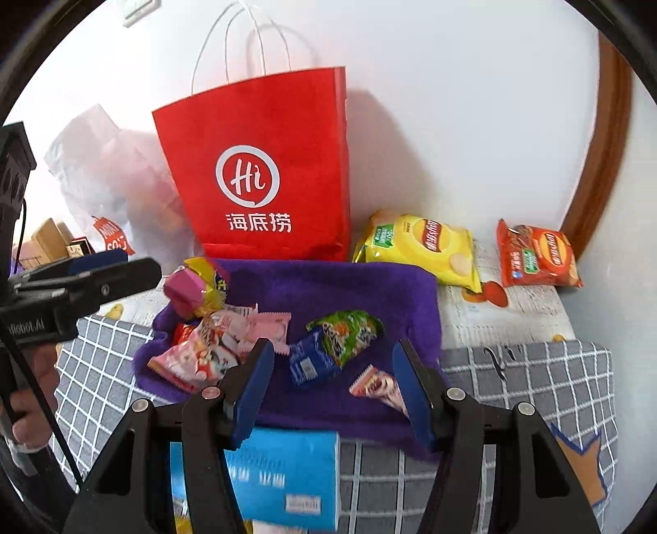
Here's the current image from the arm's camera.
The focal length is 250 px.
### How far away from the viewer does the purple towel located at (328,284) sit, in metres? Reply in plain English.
From the lens, the purple towel located at (328,284) is about 0.336 m away.

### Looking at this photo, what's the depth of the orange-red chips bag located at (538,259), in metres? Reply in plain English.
From the viewpoint of this photo, the orange-red chips bag located at (538,259) is 0.321 m away.

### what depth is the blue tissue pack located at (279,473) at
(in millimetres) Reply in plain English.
The distance between the lens and the blue tissue pack located at (279,473) is 146 mm.

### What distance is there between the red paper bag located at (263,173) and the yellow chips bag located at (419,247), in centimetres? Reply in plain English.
Between the red paper bag located at (263,173) and the yellow chips bag located at (419,247), the distance is 22.8 cm.

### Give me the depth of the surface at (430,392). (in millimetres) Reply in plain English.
The range from the camera to the surface at (430,392) is 76 mm.

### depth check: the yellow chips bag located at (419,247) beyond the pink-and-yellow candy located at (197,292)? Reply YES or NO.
YES

